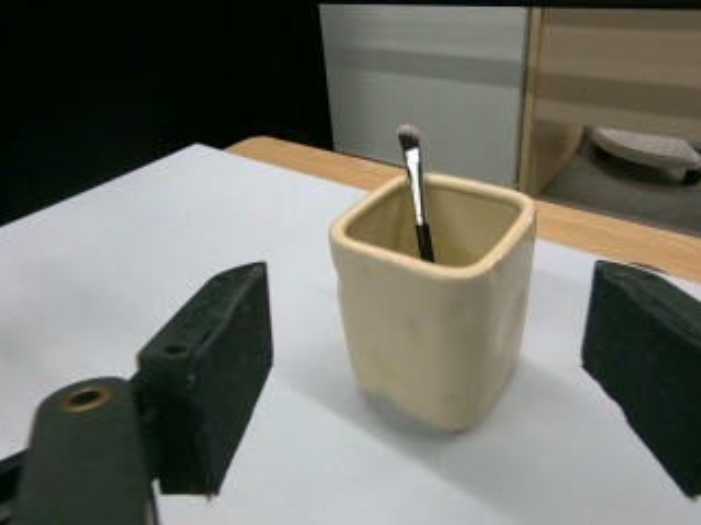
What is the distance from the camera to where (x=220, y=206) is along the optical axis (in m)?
0.495

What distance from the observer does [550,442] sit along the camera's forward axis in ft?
0.764

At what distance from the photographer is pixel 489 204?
0.239 m

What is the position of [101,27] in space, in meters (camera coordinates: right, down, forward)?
(-0.579, -0.552, 1.155)

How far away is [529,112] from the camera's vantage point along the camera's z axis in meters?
1.371

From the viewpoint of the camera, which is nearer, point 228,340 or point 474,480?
point 228,340

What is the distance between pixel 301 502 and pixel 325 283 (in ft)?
0.559

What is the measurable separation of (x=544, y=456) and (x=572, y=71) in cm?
129.5

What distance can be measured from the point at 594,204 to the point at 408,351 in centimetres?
154.9

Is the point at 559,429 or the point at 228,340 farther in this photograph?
the point at 559,429

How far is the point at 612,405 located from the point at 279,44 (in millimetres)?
1496

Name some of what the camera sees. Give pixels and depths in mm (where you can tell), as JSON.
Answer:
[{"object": "cup", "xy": [432, 313], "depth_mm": 194}, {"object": "brush", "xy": [415, 187]}]

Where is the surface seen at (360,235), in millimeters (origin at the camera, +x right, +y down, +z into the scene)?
(5, -14, 237)

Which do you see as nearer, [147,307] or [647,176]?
[147,307]

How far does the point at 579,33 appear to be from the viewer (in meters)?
1.189

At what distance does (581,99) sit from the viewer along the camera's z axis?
1.270m

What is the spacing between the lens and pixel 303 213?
46.3 cm

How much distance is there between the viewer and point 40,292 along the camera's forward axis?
15.95 inches
